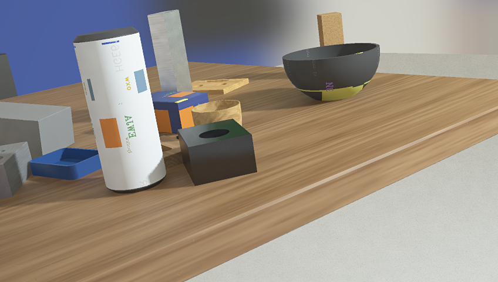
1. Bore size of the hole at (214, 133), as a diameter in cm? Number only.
3
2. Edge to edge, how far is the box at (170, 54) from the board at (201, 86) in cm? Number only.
6
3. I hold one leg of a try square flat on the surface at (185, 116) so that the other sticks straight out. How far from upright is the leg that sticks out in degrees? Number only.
90
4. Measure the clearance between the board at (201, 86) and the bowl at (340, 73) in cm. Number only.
14
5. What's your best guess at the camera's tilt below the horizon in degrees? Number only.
16
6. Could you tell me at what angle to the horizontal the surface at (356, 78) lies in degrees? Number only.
63
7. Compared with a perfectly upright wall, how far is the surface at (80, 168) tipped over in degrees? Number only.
0
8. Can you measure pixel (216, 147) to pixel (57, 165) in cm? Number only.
18
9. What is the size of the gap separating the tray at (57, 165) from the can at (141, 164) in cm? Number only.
5
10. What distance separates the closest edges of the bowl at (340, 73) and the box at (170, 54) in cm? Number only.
14
